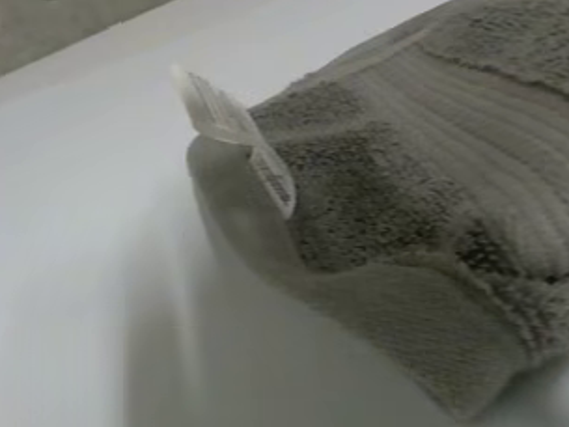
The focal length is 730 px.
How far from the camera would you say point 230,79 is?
47.1 cm

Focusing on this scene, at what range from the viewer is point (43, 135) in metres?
0.502

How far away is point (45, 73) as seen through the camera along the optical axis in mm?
621

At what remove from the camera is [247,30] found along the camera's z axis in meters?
0.532

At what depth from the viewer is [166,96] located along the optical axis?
484 mm

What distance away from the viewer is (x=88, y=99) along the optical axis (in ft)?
1.729

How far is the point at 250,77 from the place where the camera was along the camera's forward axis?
46.4cm
